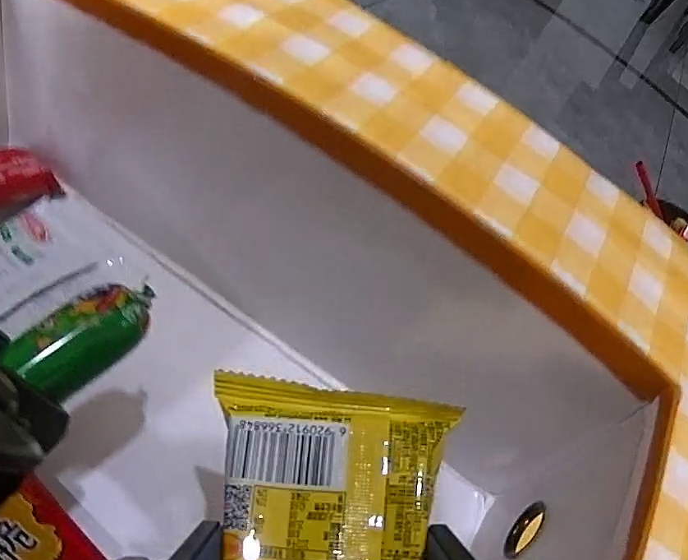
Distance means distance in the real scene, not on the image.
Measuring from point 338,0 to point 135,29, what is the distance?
1.064 ft

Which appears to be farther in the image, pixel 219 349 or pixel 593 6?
pixel 593 6

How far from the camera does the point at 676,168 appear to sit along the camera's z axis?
1.526 meters

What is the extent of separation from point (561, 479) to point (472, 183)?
0.225 meters

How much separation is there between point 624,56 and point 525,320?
2.100m

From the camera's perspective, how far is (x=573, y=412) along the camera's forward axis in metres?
0.193

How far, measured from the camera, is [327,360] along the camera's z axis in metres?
0.252

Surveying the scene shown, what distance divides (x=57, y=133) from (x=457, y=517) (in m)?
0.243

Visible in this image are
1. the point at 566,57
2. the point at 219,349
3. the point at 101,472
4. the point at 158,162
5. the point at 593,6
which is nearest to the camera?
the point at 101,472

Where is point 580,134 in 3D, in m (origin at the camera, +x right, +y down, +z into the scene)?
(0.569, -0.371, 1.398)

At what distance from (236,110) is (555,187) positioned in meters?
0.283

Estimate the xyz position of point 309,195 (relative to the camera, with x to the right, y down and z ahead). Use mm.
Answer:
(-11, -28, 201)

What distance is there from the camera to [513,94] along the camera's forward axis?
1383 millimetres

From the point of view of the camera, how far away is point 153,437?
224mm

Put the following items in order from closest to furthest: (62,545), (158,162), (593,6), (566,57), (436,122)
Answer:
(62,545)
(158,162)
(436,122)
(566,57)
(593,6)

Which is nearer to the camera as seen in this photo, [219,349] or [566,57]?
[219,349]

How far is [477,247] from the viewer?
17.9cm

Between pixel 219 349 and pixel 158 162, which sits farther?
pixel 219 349

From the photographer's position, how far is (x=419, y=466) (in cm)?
14.0

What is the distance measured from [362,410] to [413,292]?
67 millimetres

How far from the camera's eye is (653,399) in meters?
0.172

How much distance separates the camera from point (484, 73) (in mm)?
1390

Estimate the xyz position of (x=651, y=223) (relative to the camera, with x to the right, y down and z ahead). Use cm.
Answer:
(23.7, -5.2, 43.6)
